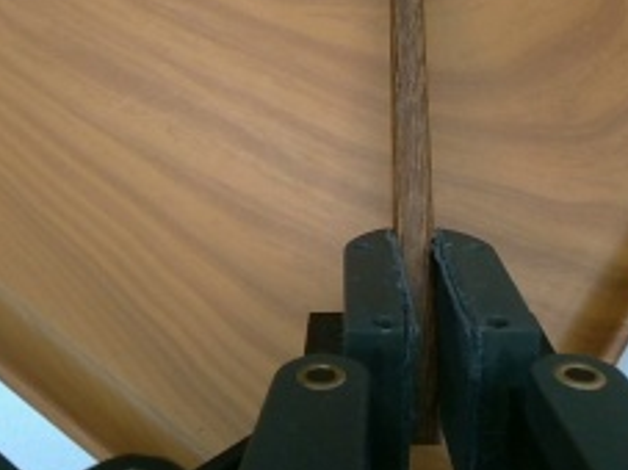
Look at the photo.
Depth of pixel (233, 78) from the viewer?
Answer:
~14.2 cm
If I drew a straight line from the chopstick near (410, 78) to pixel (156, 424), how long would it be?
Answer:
~8.6 cm
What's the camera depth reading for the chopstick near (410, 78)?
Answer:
~10.9 cm
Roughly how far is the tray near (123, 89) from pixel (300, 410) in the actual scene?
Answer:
~10.5 cm
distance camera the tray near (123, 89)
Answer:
~14.5 cm
